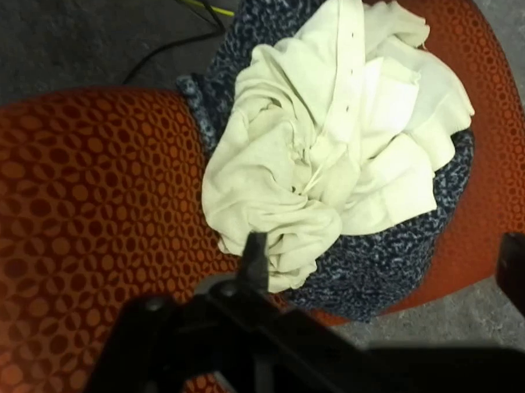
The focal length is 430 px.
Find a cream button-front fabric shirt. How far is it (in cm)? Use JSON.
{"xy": [352, 107], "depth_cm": 48.0}
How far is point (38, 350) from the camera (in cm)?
28.4
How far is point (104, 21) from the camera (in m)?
1.158
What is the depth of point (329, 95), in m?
0.483
